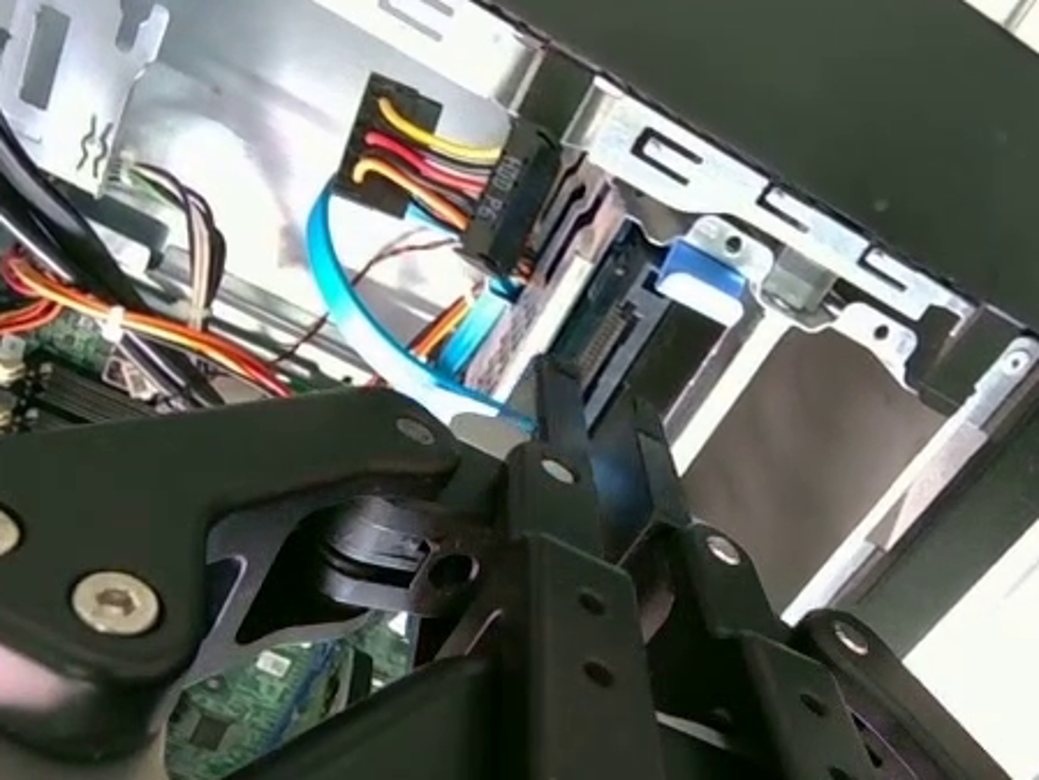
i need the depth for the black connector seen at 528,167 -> 145mm.
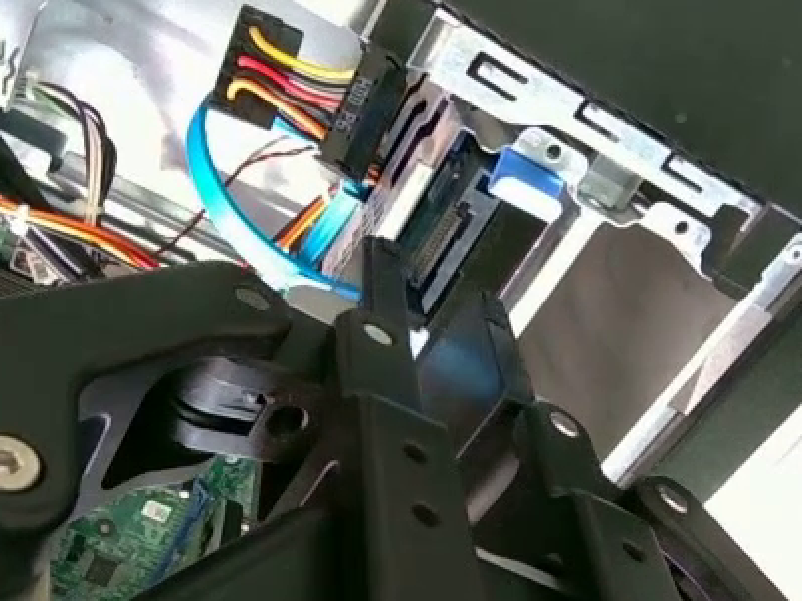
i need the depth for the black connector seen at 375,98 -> 145mm.
